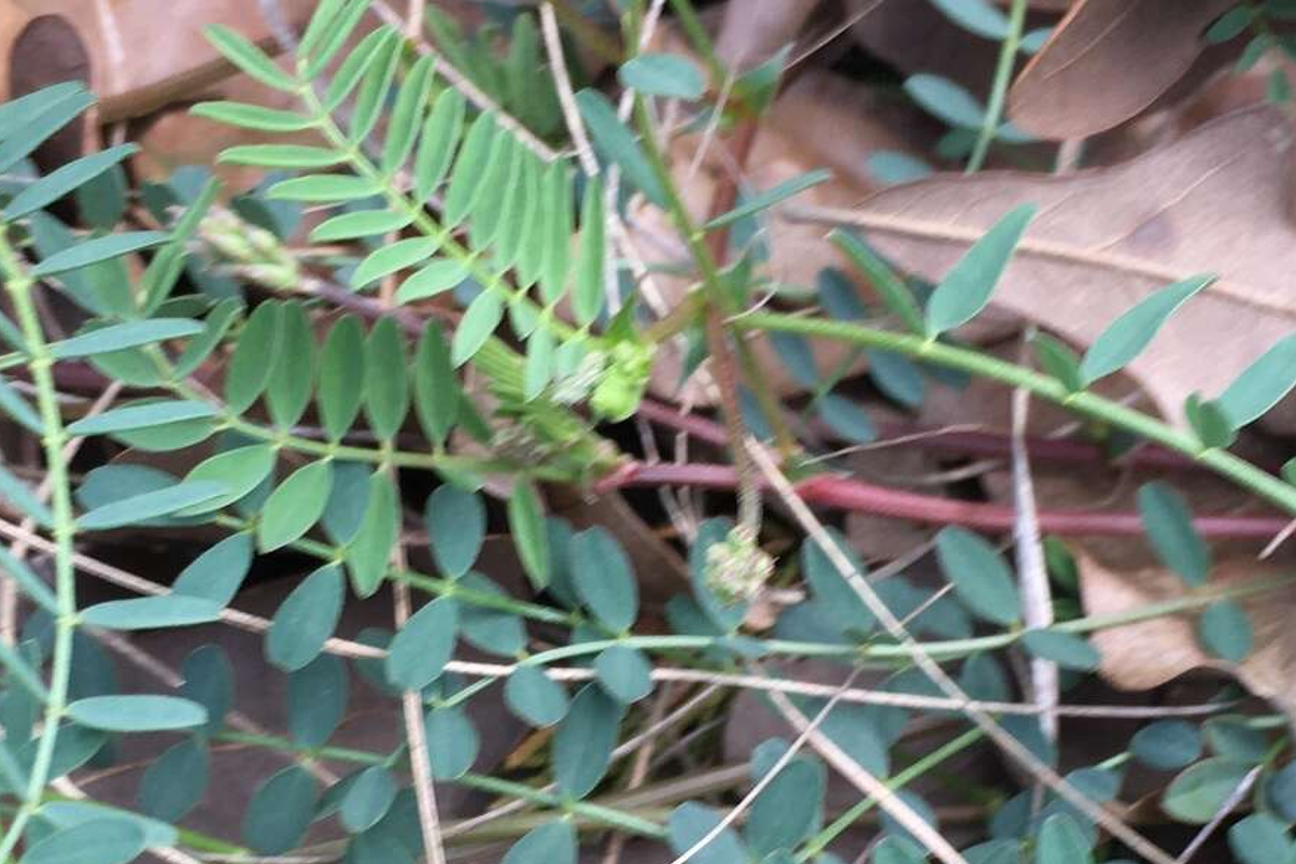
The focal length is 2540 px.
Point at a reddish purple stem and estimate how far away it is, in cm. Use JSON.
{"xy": [935, 505], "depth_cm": 34.8}
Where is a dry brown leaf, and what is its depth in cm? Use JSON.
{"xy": [1279, 284], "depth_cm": 35.0}
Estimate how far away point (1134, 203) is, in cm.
35.2
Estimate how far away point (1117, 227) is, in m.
0.351
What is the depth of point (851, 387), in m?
0.367
